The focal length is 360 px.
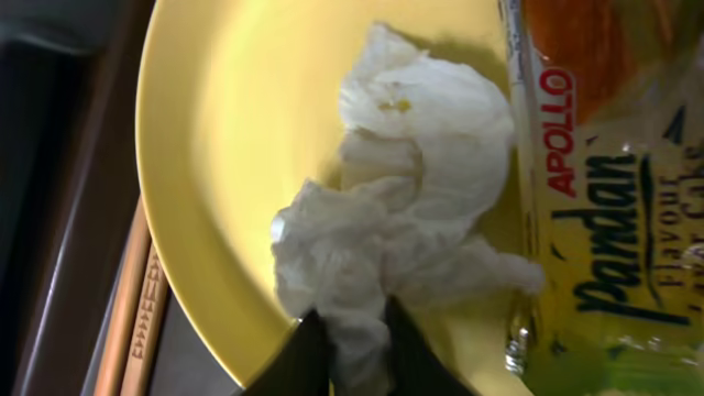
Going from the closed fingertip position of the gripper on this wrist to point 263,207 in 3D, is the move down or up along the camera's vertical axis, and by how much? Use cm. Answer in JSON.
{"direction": "up", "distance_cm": 3.1}

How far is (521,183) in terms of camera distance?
9.1cm

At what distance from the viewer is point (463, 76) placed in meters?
0.091

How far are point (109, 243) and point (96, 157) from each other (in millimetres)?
32

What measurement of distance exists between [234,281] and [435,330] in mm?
63

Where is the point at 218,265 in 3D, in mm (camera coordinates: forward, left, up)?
(113, 41, -22)

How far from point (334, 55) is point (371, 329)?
78mm

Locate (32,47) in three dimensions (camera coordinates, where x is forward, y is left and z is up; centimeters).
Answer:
(11.0, 9.8, 4.6)

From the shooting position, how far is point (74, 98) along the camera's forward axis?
127 mm

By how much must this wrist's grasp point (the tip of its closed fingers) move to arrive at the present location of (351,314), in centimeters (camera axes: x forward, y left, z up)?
(-1.6, -0.1, 0.9)

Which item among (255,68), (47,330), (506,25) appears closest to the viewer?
(506,25)

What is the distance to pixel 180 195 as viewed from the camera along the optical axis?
0.367ft

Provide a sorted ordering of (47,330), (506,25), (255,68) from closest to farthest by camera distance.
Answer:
(506,25), (255,68), (47,330)

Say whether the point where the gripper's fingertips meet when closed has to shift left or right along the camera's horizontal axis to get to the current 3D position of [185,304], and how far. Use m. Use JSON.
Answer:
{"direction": "left", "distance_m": 0.048}

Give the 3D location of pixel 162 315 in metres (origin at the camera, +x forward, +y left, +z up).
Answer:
(0.128, 0.067, -0.043)

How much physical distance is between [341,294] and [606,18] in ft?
0.298

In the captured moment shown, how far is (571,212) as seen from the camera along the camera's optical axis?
88mm

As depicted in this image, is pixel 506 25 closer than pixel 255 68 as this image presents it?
Yes

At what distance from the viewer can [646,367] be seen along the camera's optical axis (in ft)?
0.272

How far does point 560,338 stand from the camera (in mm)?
86

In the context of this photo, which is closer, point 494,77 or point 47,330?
point 494,77

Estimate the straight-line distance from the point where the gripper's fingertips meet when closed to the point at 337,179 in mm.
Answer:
42

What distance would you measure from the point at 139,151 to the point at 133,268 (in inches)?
1.90

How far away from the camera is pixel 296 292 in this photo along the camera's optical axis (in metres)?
0.089

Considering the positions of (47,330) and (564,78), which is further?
(47,330)

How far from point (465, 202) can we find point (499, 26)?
0.048 m

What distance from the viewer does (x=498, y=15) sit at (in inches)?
3.79
